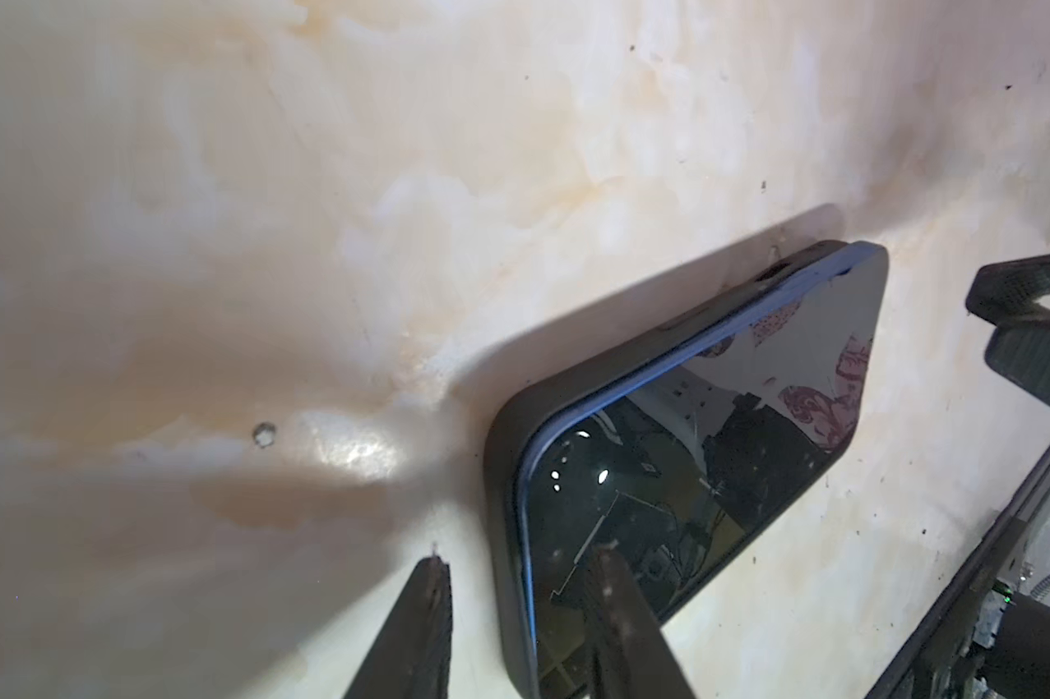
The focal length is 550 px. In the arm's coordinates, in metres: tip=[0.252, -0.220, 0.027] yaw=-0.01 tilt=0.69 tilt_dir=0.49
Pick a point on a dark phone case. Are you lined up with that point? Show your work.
Dark phone case: at (499, 517)
Where the gripper would land if it went straight down: (453, 540)
Offset right in the image ≈ 0.007 m
Offset up in the image ≈ 0.005 m
Image right, in the arm's axes = (cos(yaw), sin(yaw)) = (cos(-0.01), sin(-0.01)) = (1.000, -0.010)
Image up, in the arm's axes = (-sin(yaw), cos(yaw)) = (0.010, 1.000)
Move = offset right × image right + offset up × image up = 0.007 × (1.000, -0.010) + 0.005 × (0.010, 1.000) = (0.007, 0.005) m
New position = tip + move = (0.252, -0.220) + (0.007, 0.005) = (0.259, -0.215) m
Distance to move = √(0.007² + 0.005²) = 0.009 m
Lined up (within 0.02 m)? 0.009 < 0.02, so yes
